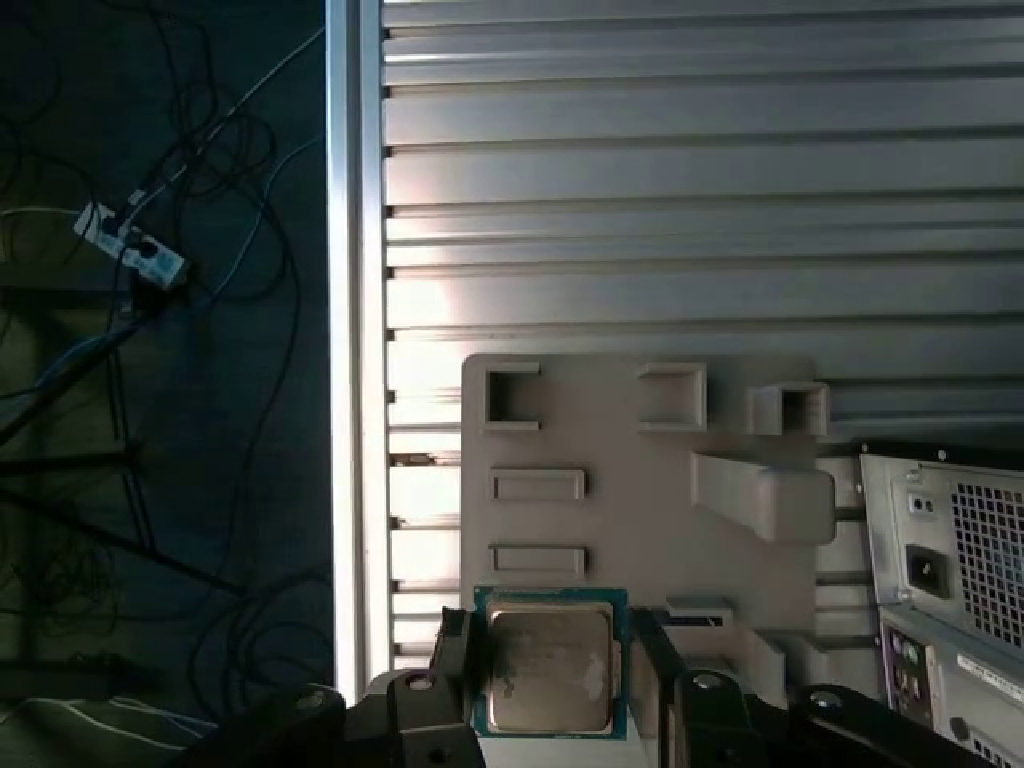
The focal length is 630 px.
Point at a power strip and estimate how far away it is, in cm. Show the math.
Position in the image: (148, 255)
Edge pixels: (82, 214), (183, 281)
Size in the image = √((183 - 82)² + (281 - 214)²) = 121 px
True size ≈ 24.6 cm
Depth = focal length · true size / size in the image = 630 · 24.6 / 121 = 128.1 cm
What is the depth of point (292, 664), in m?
1.232
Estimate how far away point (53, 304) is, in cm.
124.3
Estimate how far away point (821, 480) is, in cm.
25.0
